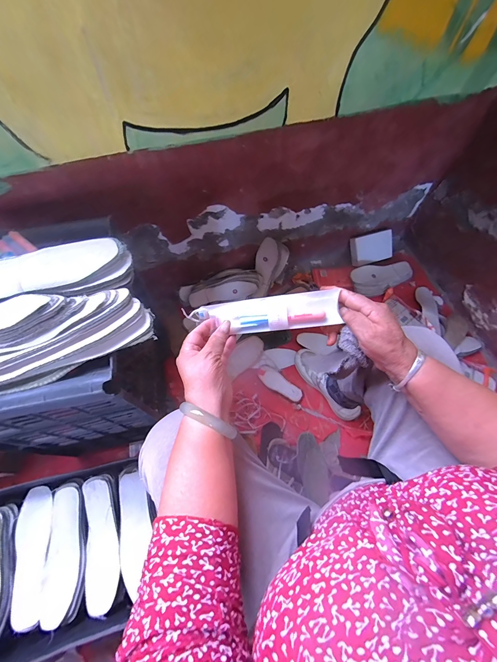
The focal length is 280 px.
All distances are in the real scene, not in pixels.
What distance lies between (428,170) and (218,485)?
1079 mm

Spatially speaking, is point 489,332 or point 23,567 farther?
point 489,332

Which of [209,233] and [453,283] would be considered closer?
[209,233]

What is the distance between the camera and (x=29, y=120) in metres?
0.468

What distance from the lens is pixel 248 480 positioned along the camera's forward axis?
37.8cm

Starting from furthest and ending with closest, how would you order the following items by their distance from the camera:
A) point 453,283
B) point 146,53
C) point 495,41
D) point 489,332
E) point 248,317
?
point 453,283
point 489,332
point 495,41
point 146,53
point 248,317

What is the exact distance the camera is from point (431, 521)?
8.61 inches

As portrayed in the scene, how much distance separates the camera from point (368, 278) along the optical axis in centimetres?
102.2

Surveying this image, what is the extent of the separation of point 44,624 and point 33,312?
0.590 m

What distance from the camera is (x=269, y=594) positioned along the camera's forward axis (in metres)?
0.260

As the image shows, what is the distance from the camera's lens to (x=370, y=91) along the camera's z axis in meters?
0.634

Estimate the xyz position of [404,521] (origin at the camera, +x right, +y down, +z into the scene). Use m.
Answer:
(0.132, 0.160, 0.240)

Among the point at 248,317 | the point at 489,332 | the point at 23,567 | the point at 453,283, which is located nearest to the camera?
the point at 248,317

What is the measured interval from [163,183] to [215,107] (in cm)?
18.7

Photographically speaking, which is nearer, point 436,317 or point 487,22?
point 487,22

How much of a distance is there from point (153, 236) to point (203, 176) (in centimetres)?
20.6

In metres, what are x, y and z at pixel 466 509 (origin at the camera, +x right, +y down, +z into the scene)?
(0.180, 0.147, 0.234)

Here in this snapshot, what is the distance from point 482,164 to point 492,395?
83.2cm

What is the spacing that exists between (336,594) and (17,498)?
734 mm

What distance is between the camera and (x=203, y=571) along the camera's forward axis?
0.253 meters

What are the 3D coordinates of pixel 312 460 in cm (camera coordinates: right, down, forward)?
(17.4, 35.1, 77.0)

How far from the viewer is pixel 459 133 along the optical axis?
803 mm

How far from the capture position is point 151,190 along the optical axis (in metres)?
0.635
